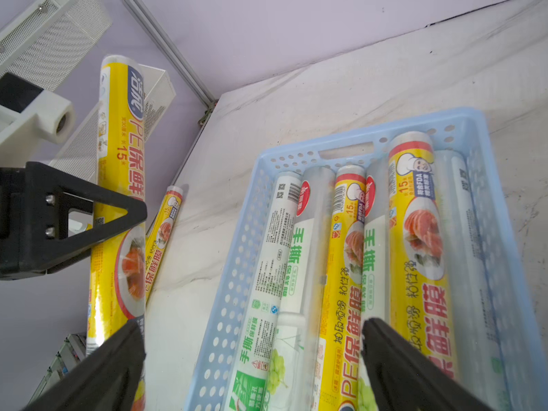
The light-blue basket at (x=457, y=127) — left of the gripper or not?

No.

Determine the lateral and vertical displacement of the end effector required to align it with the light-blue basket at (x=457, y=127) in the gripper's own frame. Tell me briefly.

Shift 206 millimetres to the right and 46 millimetres up.

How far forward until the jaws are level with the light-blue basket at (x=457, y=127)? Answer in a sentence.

Only counting the approach direction, the light-blue basket at (x=457, y=127) is forward of the fingertip plane by 177 millimetres.

